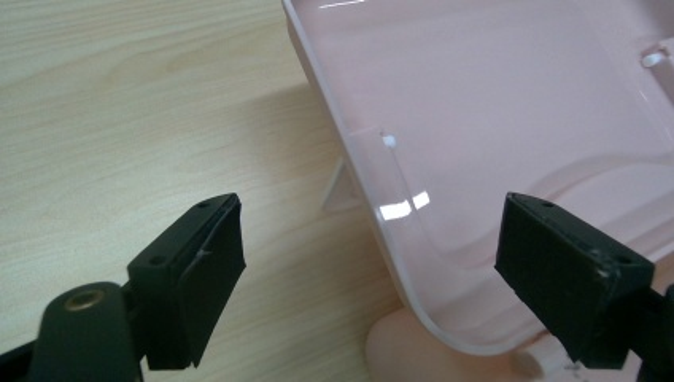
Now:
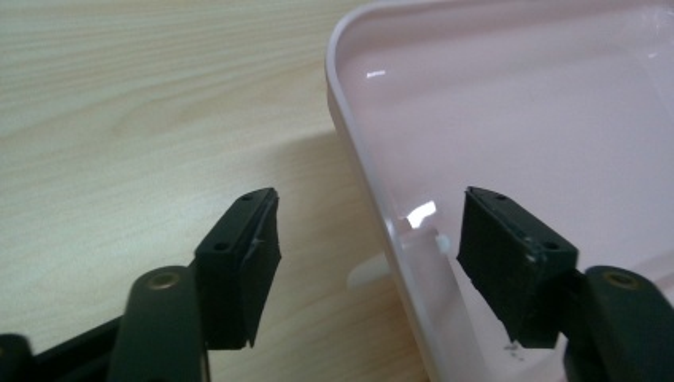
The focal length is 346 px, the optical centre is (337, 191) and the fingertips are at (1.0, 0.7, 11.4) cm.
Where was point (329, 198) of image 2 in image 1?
[304, 138]
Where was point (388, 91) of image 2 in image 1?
[347, 22]
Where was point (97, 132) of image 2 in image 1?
[92, 81]
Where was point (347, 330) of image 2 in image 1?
[324, 255]
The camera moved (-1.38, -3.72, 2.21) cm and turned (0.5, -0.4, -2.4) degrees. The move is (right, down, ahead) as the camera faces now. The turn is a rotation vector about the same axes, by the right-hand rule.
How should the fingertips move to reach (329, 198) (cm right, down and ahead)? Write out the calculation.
Same point in image 1: (304, 138)
Lens distortion: small
Corrected for the turn = (304, 138) rotated by (-0.5, 0.4, 2.4) degrees = (309, 140)
Parallax in y = 140 − 198 = -58 px
Pixels from centre = 140 − 191 = -51 px
Depth = (focal length × move down − pixels from centre × move ahead) / parallax = (346 × (-3.72) − (-51) × 2.21) / (-58) = (-1287.12 − (-112.71)) / (-58) = -1174.41 / (-58) = 20.2 cm
Right of the camera = (x − centre x) × depth / focal length = (329 − 337) × 20.2 / 346 = -0.5 cm
Down from the camera = (y − centre y) × depth / focal length = (198 − 191) × 20.2 / 346 = 0.4 cm
From the fingertips = (right, down, depth) − fingertips = (-0.5, 0.4, 20.2) − (1.0, 0.7, 11.4) = (-1.5, -0.3, 8.8) cm
Between the fingers? no
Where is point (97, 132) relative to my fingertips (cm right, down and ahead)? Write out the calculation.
Same point in image 1: (92, 81)
Lens distortion: small
Corrected for the turn = (92, 81) rotated by (-0.5, 0.4, 2.4) degrees = (101, 75)
Parallax in y = 75 − 132 = -57 px
Pixels from centre = 75 − 191 = -116 px
Depth = (focal length × move down − pixels from centre × move ahead) / parallax = (346 × (-3.72) − (-116) × 2.21) / (-57) = (-1287.12 − (-256.36)) / (-57) = -1030.76 / (-57) = 18.1 cm
Right of the camera = (x − centre x) × depth / focal length = (97 − 337) × 18.1 / 346 = -12.6 cm
Down from the camera = (y − centre y) × depth / focal length = (132 − 191) × 18.1 / 346 = -3.1 cm
From the fingertips = (right, down, depth) − fingertips = (-12.6, -3.1, 18.1) − (1.0, 0.7, 11.4) = (-13.6, -3.8, 6.7) cm
Between the fingers? no
